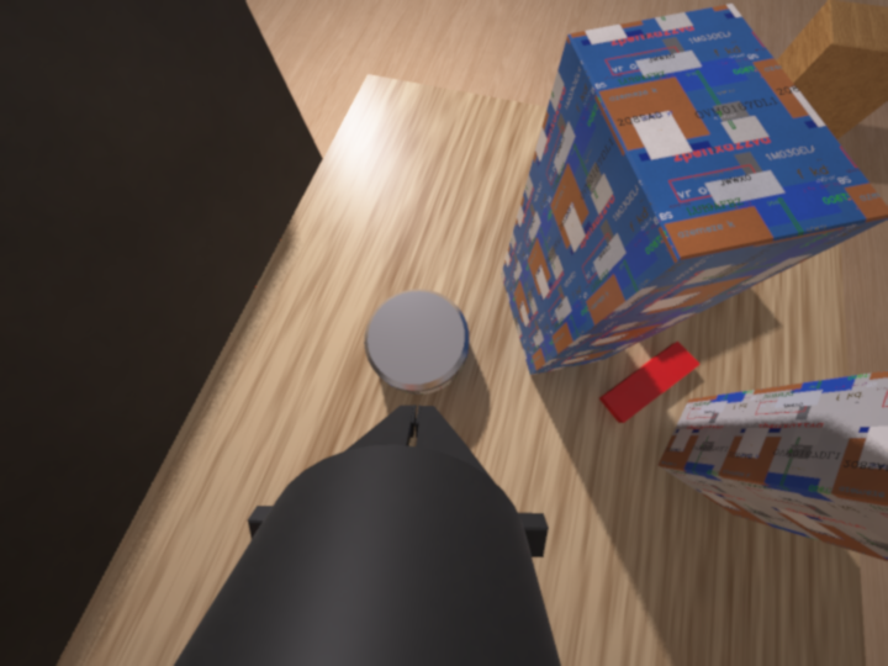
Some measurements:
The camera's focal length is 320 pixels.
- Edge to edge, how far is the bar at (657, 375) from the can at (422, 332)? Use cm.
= 11.4
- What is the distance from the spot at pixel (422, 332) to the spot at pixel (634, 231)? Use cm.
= 17.0
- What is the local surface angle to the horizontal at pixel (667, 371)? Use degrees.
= 0
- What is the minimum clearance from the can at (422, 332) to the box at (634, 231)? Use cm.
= 4.5
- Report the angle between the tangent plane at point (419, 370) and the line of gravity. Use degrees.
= 90
